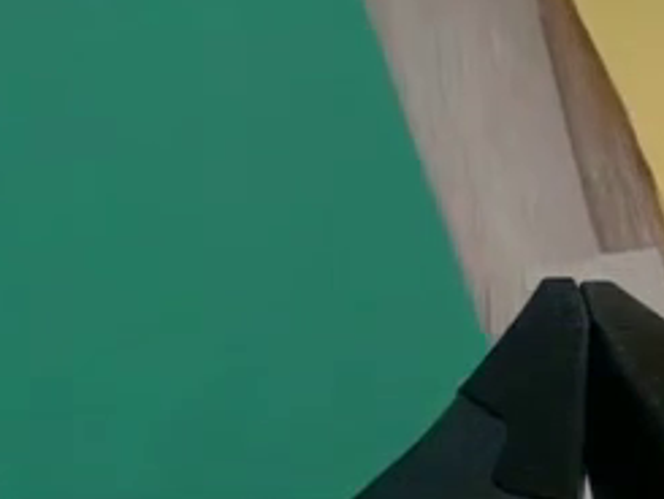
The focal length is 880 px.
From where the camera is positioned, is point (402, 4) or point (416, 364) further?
point (402, 4)

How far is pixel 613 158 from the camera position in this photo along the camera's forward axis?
0.891 feet

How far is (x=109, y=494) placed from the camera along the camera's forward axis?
0.804 ft

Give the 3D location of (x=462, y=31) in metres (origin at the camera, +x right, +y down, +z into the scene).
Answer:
(0.044, -0.073, 0.289)

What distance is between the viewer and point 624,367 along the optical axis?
79 millimetres

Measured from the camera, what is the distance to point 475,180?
271mm

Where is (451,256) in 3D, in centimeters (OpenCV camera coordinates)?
(3.6, 0.2, 26.2)

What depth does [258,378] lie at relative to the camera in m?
0.253

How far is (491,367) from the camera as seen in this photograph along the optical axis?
0.080 meters

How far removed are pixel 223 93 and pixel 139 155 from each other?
31 mm

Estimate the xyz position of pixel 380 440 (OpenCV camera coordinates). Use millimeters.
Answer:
(14, 51, 245)

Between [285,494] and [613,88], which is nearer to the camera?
[285,494]

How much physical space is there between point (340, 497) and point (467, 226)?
8.5 cm

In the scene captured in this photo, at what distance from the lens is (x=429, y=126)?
0.278 m

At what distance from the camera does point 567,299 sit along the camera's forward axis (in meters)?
0.096

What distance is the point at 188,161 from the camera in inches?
10.85

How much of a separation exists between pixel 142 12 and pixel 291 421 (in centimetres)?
14.0

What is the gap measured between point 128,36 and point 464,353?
145 millimetres

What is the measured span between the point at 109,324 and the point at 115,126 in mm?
61

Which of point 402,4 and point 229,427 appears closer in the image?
point 229,427

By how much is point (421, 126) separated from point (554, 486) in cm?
22.5
